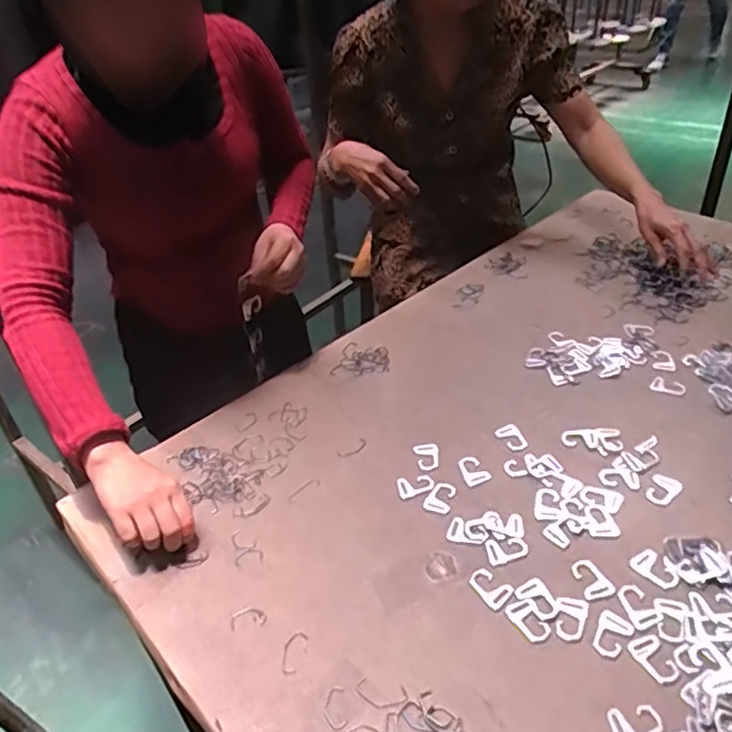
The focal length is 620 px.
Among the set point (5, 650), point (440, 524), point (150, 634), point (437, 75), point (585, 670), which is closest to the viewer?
point (585, 670)

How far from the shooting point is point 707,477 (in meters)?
0.73

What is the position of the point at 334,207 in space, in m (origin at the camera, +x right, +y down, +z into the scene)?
(-0.121, -0.614, 2.408)

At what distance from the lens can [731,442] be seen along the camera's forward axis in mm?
770

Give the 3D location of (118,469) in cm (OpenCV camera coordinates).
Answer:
(-27.4, 11.5, 69.1)

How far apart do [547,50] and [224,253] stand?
2.443 feet

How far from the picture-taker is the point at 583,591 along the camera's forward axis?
2.024 feet

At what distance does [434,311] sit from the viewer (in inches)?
42.21

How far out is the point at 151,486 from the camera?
67.6 centimetres

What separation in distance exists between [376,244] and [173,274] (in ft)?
1.96

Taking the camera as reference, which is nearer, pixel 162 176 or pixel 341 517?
pixel 341 517

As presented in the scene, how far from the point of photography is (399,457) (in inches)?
30.74

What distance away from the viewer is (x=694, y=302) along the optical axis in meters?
1.03

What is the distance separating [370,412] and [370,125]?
0.74 m

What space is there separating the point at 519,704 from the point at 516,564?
142mm

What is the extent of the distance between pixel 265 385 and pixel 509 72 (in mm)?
809

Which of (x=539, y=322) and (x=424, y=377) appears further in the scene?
(x=539, y=322)

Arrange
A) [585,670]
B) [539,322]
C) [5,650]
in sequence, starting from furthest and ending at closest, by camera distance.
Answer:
[5,650]
[539,322]
[585,670]

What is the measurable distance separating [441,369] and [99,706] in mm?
1129

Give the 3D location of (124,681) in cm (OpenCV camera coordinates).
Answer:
(-54.5, 71.3, 140.9)

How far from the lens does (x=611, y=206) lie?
55.43 inches

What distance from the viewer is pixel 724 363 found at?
89.3cm

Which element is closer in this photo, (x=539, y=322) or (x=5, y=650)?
(x=539, y=322)
